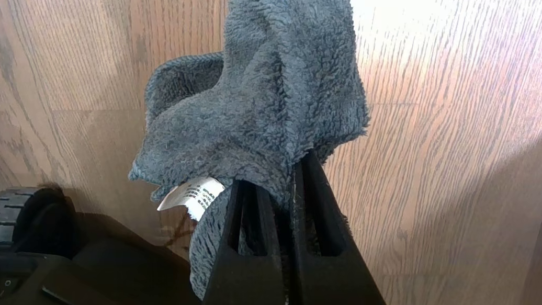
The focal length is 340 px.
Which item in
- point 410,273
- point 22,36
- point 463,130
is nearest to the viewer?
point 22,36

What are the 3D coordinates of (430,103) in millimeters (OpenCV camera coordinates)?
(214, -66, 468)

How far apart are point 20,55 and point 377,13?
45.5cm

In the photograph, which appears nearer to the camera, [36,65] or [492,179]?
[36,65]

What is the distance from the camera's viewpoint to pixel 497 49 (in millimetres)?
446

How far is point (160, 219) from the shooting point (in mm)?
533

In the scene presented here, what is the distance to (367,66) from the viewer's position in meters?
0.440

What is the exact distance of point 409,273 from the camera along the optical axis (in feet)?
1.972

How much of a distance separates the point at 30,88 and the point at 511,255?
2.620 ft

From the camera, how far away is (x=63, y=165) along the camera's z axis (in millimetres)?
489

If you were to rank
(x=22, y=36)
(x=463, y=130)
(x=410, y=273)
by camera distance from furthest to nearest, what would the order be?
(x=410, y=273) → (x=463, y=130) → (x=22, y=36)

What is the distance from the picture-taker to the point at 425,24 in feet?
1.395

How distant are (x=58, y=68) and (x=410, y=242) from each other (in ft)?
1.945

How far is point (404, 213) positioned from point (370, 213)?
5.4 centimetres

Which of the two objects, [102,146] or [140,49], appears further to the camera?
[102,146]

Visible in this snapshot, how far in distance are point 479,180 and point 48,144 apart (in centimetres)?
64.8

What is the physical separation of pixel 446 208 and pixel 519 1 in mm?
295

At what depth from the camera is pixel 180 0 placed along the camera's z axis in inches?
15.78

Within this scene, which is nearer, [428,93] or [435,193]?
[428,93]

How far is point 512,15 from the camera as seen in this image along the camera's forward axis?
43.1cm

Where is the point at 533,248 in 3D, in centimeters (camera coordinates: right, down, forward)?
(44.4, 16.4, 58.9)

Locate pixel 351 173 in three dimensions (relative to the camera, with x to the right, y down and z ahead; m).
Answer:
(0.118, 0.032, 0.506)

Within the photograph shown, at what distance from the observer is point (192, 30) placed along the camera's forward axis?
0.415m
